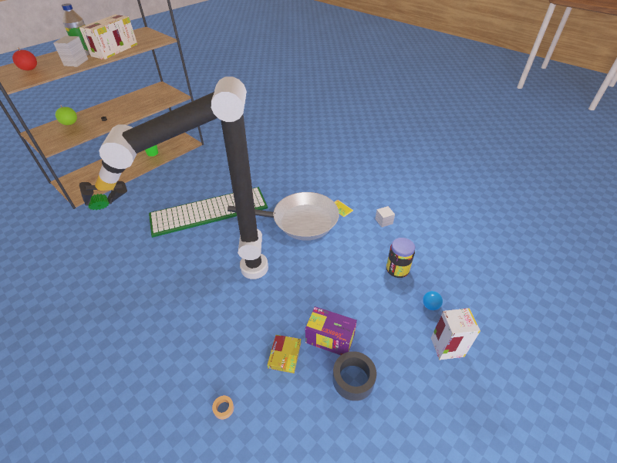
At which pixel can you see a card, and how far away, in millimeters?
(343,208), 1456 millimeters

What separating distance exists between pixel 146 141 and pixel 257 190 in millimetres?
705

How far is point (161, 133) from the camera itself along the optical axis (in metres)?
0.823

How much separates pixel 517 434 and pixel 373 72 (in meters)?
2.072

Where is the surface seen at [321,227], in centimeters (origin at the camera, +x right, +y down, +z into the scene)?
(4.7, -1.6, 138.1)

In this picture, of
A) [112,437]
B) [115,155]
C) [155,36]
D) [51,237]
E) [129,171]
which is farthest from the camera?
[129,171]

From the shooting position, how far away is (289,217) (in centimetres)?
142.0

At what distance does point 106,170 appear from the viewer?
88.8 centimetres

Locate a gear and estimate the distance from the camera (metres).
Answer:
[98, 202], 1.002 metres

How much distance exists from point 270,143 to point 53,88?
4.787ft

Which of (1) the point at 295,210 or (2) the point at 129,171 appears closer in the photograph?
(1) the point at 295,210

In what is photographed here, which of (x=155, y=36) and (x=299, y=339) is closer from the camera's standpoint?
(x=299, y=339)

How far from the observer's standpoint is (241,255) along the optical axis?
1.143 metres

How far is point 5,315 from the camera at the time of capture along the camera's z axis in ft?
3.714

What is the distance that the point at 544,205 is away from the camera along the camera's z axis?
1460 mm

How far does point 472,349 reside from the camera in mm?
1043

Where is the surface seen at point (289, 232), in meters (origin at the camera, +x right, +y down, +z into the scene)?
(-0.068, 0.004, 1.363)

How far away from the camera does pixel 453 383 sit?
3.206ft

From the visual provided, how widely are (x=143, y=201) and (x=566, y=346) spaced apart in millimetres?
1514
